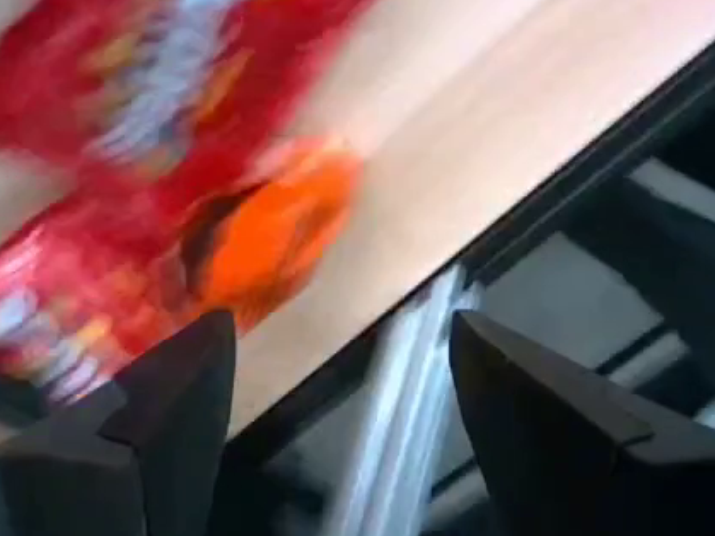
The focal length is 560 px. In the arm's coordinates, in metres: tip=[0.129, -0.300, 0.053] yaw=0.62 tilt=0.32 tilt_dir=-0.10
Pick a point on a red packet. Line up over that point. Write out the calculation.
Red packet: pixel (149, 74)
Where the gripper would land: (303, 242)
Gap right in the picture ~ -0.032 m
Gap up in the picture ~ 0.041 m
Picture right, in the arm's axes = (cos(yaw), sin(yaw)) = (cos(0.62), sin(0.62)) = (0.814, 0.581)
Picture up, in the arm's axes = (-sin(yaw), cos(yaw)) = (-0.581, 0.814)
Move = gap right * picture right + gap up * picture up = -0.032 * (0.814, 0.581) + 0.041 * (-0.581, 0.814) = (-0.050, 0.015) m
New position = tip + move = (0.129, -0.300) + (-0.050, 0.015) = (0.079, -0.285) m
Length of the move = sqrt((-0.050)**2 + 0.015**2) = 0.052 m
Lined up already (within 0.02 m)? 0.052 >= 0.02, so no
